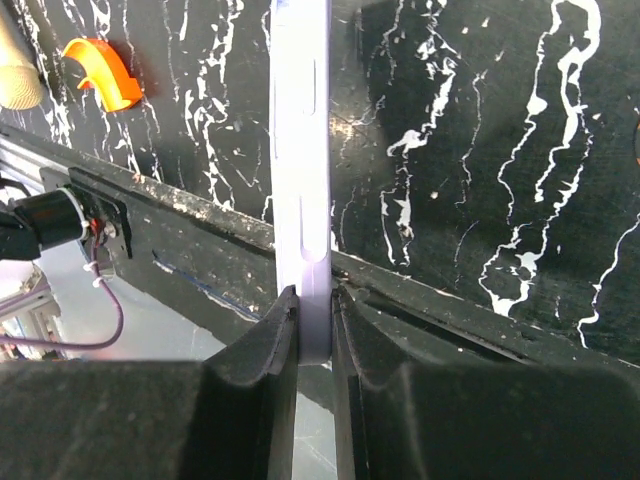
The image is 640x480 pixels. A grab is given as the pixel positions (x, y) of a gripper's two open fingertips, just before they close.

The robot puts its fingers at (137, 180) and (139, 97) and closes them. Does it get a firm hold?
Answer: No

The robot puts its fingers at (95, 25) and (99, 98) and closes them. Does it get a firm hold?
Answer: Yes

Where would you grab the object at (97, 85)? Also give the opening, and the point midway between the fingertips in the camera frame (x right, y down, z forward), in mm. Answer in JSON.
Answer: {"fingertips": [[94, 16], [133, 125]], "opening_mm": 86, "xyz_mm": [-171, -143, 323]}

